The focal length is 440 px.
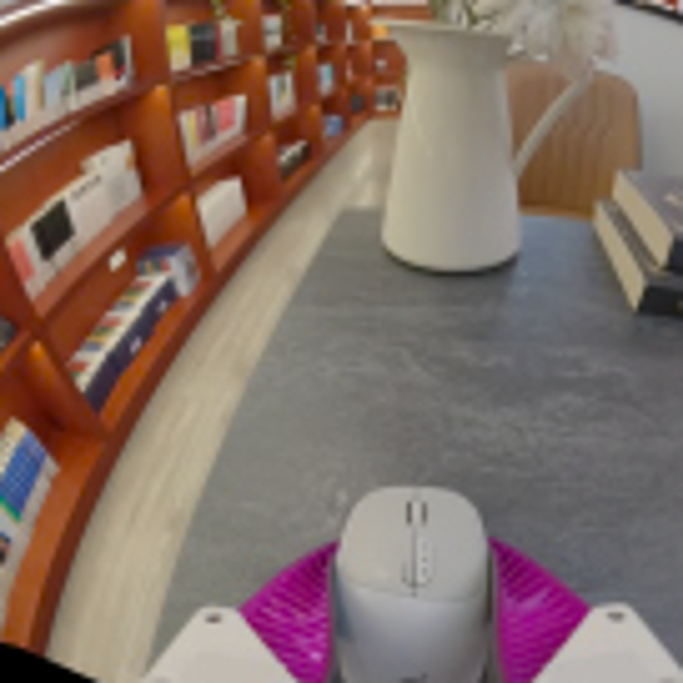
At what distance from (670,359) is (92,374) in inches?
56.75

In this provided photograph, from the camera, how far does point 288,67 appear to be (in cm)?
251.3

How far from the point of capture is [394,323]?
315 millimetres

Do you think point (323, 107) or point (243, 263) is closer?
point (243, 263)

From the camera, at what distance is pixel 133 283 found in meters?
1.635

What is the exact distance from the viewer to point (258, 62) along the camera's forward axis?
73.05 inches

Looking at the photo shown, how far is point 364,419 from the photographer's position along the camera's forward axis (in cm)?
25.2

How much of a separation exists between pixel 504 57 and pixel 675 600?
36.1 cm

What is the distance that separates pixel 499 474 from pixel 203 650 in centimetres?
17.5

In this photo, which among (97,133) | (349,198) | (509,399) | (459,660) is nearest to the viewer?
(459,660)

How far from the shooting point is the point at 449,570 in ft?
0.377

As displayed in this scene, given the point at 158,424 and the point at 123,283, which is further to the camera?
the point at 123,283

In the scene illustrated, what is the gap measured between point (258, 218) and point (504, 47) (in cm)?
205.6

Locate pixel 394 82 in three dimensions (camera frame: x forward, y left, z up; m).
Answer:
(4.133, -0.459, 2.809)

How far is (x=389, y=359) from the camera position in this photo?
0.287 meters

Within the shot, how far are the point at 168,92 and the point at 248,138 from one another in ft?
2.349

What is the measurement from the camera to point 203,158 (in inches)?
67.63

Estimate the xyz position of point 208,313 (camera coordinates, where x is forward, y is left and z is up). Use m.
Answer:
(1.778, 0.559, 0.121)

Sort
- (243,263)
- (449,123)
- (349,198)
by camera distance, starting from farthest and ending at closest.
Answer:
(349,198) > (243,263) > (449,123)

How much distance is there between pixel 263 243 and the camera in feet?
7.243

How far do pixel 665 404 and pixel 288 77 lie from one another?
2825mm

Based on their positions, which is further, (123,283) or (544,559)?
(123,283)

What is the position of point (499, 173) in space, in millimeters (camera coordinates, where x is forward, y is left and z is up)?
(317, -121, 137)
